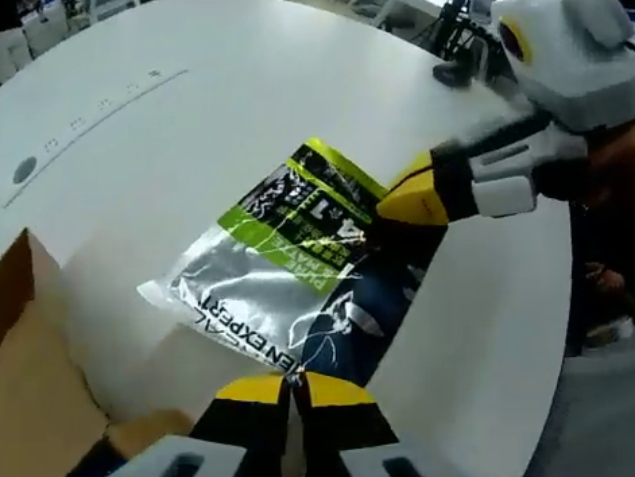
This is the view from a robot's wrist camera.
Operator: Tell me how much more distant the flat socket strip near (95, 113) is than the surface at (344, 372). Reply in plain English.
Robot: The flat socket strip near (95, 113) is 11.0 cm farther back.
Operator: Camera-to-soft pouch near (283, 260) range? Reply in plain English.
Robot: The camera is 15.2 cm from the soft pouch near (283, 260).
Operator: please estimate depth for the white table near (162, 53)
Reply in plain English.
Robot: It's 32.5 cm away.
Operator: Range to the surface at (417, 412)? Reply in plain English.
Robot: The depth is 15.6 cm.
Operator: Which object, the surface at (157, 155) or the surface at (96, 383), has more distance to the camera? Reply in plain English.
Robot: It's the surface at (157, 155).
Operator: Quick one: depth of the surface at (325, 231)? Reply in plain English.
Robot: Roughly 16.7 cm from the viewpoint.
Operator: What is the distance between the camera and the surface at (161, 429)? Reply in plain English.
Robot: The surface at (161, 429) sits about 8.5 cm away.
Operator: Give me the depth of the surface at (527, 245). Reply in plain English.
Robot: Somewhere near 25.1 cm.
